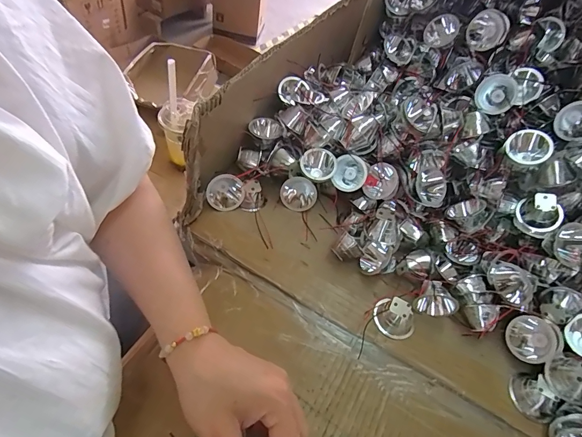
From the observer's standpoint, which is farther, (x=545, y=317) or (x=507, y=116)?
(x=507, y=116)

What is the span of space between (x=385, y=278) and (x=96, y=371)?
28.7 centimetres

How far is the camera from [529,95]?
1.372 feet

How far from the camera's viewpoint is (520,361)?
35.0 centimetres

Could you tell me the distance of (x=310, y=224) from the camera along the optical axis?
43.0 centimetres

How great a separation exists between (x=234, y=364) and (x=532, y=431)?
0.272 meters

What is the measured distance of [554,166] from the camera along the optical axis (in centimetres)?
37.0

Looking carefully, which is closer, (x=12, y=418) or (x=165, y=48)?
(x=12, y=418)

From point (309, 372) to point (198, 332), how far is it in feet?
0.420

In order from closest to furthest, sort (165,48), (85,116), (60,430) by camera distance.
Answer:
(60,430) → (85,116) → (165,48)

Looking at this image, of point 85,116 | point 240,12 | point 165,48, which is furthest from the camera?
point 240,12

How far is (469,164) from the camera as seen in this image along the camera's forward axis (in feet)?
1.307

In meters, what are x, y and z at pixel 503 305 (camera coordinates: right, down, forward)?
(0.208, 0.085, 0.355)

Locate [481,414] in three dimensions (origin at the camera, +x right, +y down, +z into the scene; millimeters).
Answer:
(171, 176, 327)

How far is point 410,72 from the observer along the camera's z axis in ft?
1.533

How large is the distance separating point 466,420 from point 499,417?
0.101 feet

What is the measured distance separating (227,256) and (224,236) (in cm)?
2.3

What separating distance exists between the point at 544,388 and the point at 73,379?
1.214ft

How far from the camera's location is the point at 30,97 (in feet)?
0.592

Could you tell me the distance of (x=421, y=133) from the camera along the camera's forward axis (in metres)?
0.402

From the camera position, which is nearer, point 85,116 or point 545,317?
point 85,116

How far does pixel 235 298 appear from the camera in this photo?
1.231 feet

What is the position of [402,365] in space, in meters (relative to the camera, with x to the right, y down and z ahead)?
(0.106, 0.141, 0.348)
